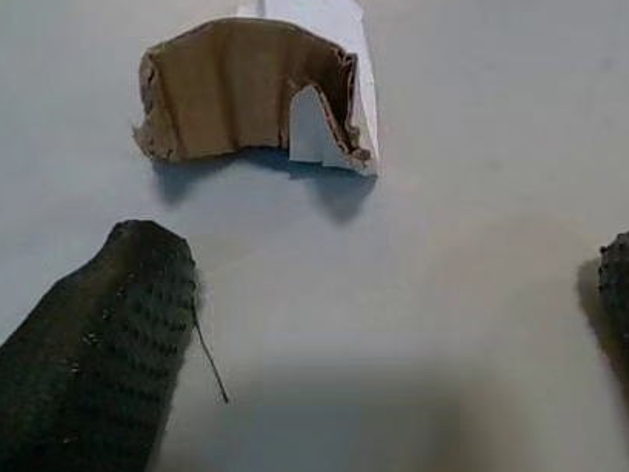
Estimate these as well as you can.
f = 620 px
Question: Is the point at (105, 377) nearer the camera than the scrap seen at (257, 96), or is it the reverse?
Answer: point at (105, 377)

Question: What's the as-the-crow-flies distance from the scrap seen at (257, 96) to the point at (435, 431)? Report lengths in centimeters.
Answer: 6.2

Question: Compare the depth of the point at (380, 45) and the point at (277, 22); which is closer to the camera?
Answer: point at (277, 22)

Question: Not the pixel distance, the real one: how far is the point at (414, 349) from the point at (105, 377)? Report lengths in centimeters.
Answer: 4.8

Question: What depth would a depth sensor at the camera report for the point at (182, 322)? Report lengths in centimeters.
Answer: 9.6

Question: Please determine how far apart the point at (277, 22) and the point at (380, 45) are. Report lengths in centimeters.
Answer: 5.4

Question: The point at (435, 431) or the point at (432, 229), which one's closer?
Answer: point at (435, 431)

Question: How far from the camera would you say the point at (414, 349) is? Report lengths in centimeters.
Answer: 9.9

